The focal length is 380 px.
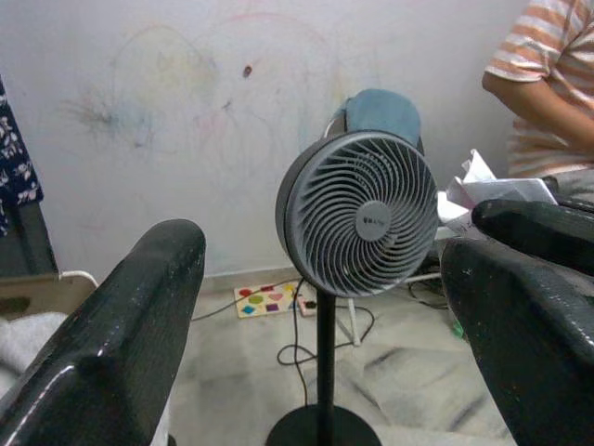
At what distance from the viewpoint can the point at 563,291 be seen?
0.219 ft

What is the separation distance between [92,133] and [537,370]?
1350 mm

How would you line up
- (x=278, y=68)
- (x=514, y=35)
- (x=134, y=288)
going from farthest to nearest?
(x=278, y=68), (x=514, y=35), (x=134, y=288)

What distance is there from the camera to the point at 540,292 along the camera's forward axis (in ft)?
0.22

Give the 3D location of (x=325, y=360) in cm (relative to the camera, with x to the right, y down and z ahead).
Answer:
(5.3, 27.8, 77.4)

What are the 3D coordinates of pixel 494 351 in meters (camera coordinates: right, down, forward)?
(0.041, 0.027, 0.078)

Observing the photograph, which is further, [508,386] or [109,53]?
[109,53]

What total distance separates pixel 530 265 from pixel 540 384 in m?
0.02

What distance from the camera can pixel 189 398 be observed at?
1020mm

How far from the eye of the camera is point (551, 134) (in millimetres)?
880

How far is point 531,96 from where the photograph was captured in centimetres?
84.7

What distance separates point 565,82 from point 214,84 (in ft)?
3.19

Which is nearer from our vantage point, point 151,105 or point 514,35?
point 514,35

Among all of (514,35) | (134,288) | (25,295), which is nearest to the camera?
(134,288)

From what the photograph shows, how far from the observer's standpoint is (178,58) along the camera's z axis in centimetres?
118.0

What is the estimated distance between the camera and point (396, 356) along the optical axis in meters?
1.17

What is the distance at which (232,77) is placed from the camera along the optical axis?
1.24 m

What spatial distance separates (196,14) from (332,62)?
46.8 cm

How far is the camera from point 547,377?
0.06m

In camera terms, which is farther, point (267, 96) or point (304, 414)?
point (267, 96)

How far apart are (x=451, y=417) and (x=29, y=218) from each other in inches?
52.25

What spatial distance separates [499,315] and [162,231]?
0.248 feet

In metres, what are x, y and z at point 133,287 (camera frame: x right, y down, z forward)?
(-0.029, 0.011, 0.066)
